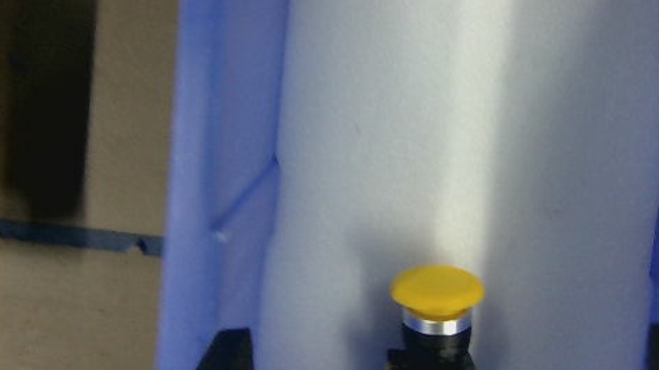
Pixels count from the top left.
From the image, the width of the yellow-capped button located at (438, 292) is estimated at 4 centimetres.
